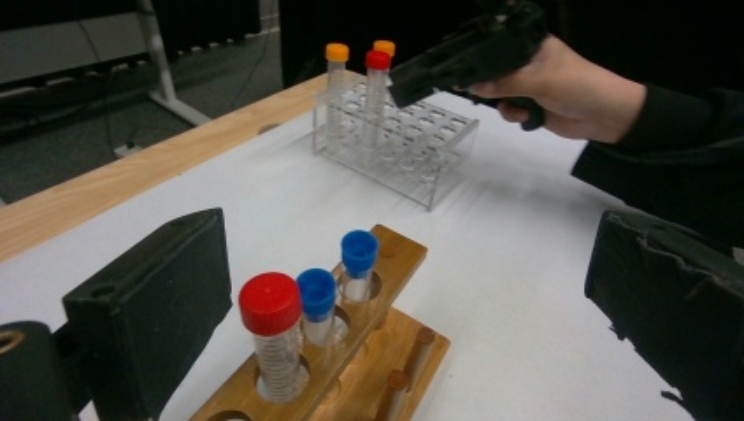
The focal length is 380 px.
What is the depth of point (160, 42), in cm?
153.9
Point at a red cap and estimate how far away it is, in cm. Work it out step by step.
Pixel: (269, 293)
Opposite edges: (240, 310), (299, 298)
Size in pixels = √((299 − 240)² + (310 − 298)²) = 60 px
Physical size ≈ 1.9 cm
Depth = focal length × physical size / size in pixels = 380 × 1.9 / 60 = 12.0 cm
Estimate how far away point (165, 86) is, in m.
1.637
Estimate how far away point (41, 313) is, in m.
0.257
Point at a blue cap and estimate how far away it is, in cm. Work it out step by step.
Pixel: (357, 241)
Opposite edges: (359, 230), (359, 271)
Size in pixels = 271 − 230 = 41 px
Physical size ≈ 1.8 cm
Depth = focal length × physical size / size in pixels = 380 × 1.8 / 41 = 16.7 cm
